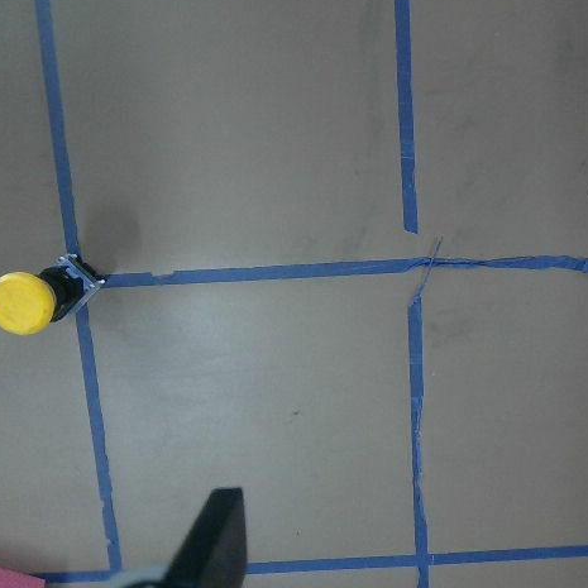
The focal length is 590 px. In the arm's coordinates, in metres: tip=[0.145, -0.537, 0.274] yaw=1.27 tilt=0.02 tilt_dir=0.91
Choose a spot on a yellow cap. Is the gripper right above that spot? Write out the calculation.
Yellow cap: pixel (20, 297)
Where the gripper would land: (388, 324)
Offset right in the image ~ -0.218 m
Offset up in the image ~ 0.036 m
Image right, in the arm's axes = (cos(yaw), sin(yaw)) = (cos(1.27), sin(1.27)) = (0.296, 0.955)
Image up, in the arm's axes = (-sin(yaw), cos(yaw)) = (-0.955, 0.296)
Move = offset right * image right + offset up * image up = -0.218 * (0.296, 0.955) + 0.036 * (-0.955, 0.296) = (-0.099, -0.198) m
New position = tip + move = (0.145, -0.537) + (-0.099, -0.198) = (0.046, -0.735) m
Length of the move = sqrt((-0.099)**2 + (-0.198)**2) = 0.221 m
Lined up (within 0.02 m)? 0.221 >= 0.02, so no
